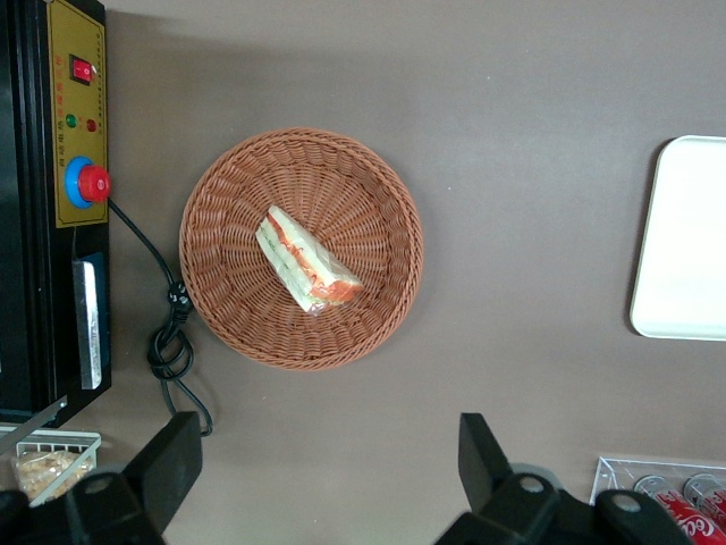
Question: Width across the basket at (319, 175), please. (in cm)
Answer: 28.8 cm

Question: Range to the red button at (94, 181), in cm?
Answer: 48.5 cm

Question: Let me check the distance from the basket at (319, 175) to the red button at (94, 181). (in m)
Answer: 0.251 m

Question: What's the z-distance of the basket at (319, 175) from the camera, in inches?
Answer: 21.5 in

